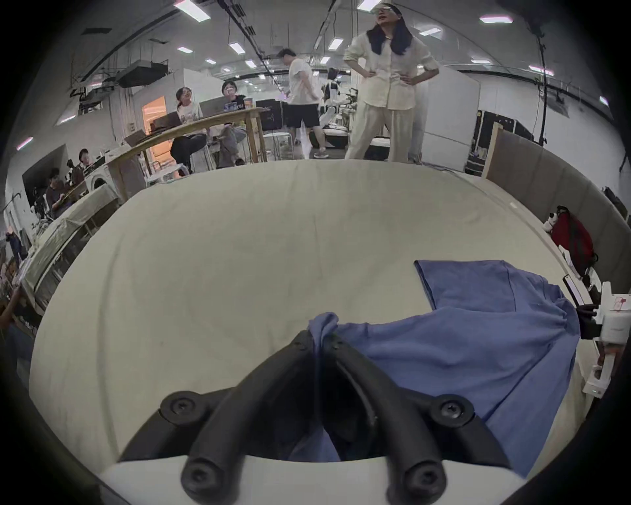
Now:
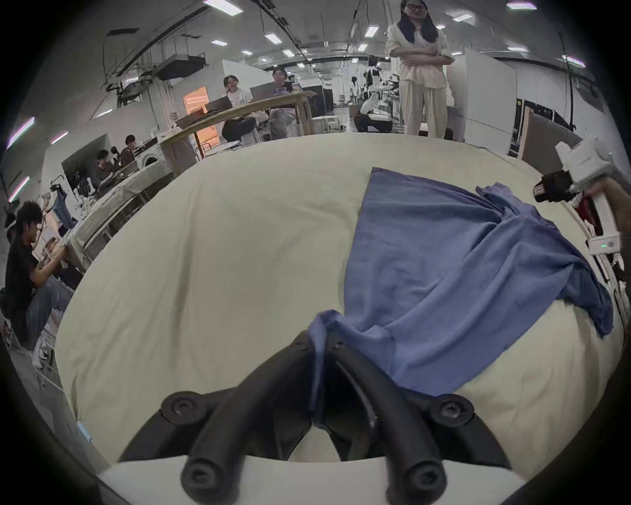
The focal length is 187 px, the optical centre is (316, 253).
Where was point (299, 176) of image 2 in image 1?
[209, 250]
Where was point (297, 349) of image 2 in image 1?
on the gripper
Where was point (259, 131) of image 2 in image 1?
[210, 148]
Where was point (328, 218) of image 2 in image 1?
[225, 351]
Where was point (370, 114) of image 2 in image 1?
[325, 129]
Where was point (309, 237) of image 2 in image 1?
[202, 383]
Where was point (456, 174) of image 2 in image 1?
[416, 226]
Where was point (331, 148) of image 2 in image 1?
[262, 189]
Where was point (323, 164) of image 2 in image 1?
[243, 225]
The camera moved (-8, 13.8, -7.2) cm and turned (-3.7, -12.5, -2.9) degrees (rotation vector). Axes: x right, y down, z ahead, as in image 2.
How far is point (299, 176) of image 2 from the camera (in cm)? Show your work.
In image 1: (209, 250)
Lens distortion: too large to triangulate
Depth by eye ≈ 39.4 cm
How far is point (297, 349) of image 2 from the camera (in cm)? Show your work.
In image 1: it moves with the camera, so can't triangulate
Depth by eye ≈ 8.6 cm
